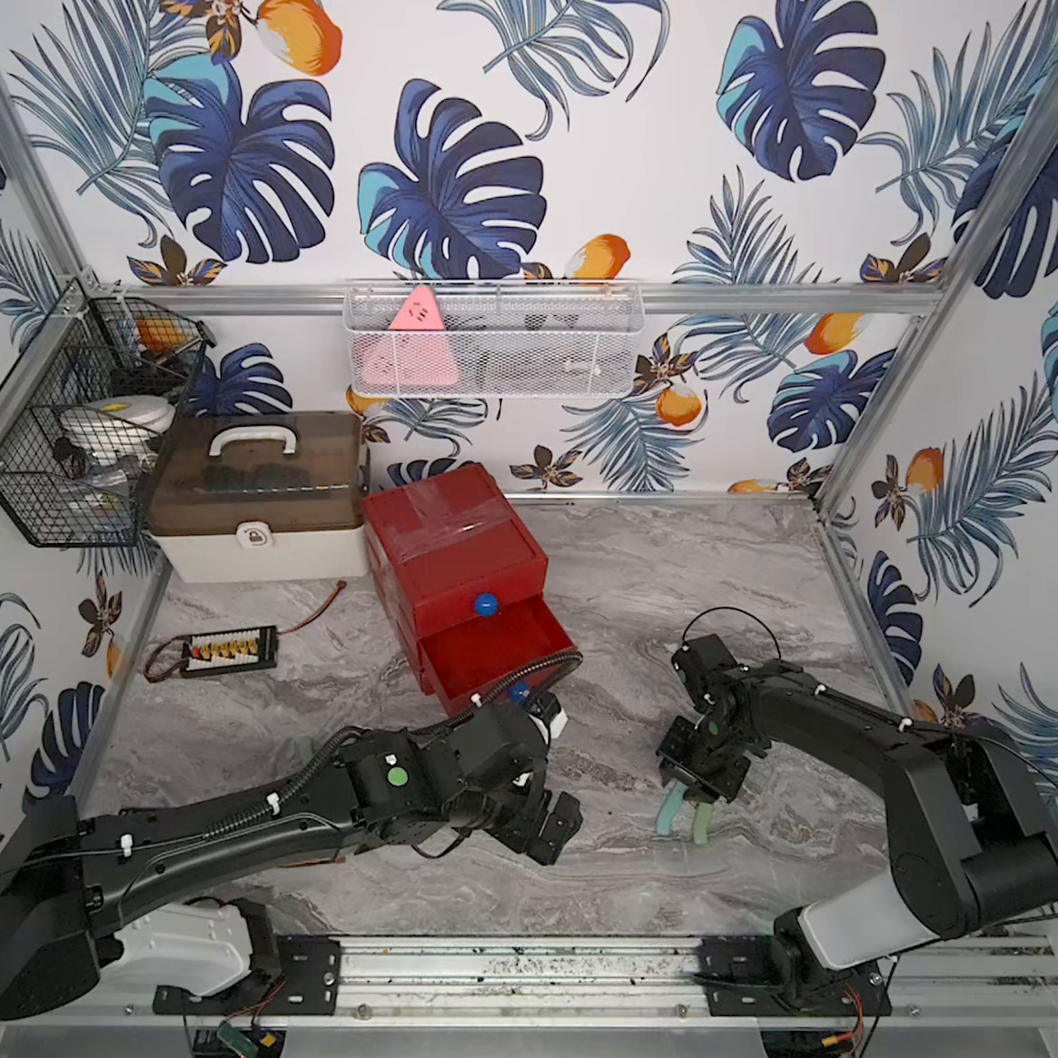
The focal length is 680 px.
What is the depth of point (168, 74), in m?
0.758
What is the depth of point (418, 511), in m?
0.916
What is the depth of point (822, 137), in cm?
80.9
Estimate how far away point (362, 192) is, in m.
0.855
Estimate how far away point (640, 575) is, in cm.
114.0
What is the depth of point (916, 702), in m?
1.033
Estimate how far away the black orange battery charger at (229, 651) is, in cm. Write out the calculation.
Edges: (181, 657), (277, 645)
Physical size ~ 14.2 cm
Size in pixels = sqrt((277 - 181)**2 + (657 - 645)**2) = 97 px
Depth = focal length * physical size / size in pixels = 680 * 14.2 / 97 = 99.5 cm
